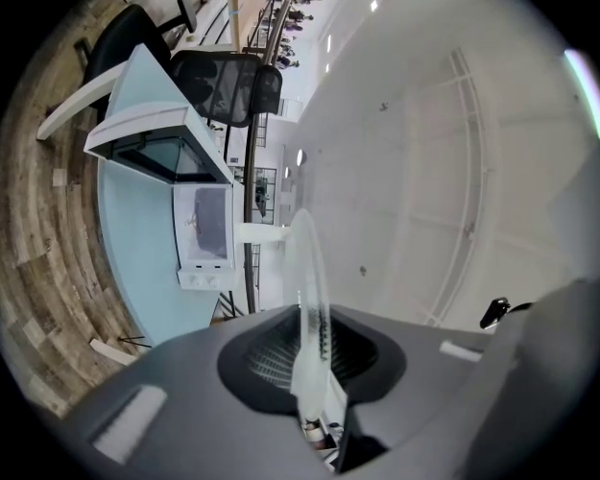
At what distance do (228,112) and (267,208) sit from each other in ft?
22.93

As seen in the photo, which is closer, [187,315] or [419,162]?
[187,315]

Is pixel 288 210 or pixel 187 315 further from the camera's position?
pixel 288 210

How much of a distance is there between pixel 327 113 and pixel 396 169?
8.296 feet

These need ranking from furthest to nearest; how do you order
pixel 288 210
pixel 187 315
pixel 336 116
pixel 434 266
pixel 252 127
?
1. pixel 288 210
2. pixel 336 116
3. pixel 434 266
4. pixel 252 127
5. pixel 187 315

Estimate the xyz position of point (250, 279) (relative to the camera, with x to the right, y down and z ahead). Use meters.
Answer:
(-0.485, 0.389, 1.342)

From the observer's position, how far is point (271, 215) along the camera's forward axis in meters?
7.54

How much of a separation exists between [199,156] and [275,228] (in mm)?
472

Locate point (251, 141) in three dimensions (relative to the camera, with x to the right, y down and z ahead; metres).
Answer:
(-0.392, -0.778, 0.978)

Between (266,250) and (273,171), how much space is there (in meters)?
3.98

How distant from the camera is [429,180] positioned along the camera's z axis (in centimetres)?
176.4

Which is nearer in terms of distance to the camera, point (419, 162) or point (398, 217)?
point (419, 162)

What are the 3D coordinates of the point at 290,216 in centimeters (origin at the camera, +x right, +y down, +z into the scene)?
(-48.2, -118.3, 715.0)

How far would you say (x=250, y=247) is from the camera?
125.2 centimetres

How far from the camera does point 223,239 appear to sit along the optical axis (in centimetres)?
52.7

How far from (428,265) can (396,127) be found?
2.72 m

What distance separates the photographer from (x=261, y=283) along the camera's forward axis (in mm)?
4948

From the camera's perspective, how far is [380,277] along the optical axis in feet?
9.39

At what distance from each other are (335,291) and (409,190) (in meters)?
3.52

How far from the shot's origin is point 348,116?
2815mm

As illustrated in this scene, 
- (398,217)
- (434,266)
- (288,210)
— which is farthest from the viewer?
(288,210)

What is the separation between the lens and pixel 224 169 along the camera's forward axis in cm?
34.9

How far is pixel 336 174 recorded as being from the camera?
4218mm
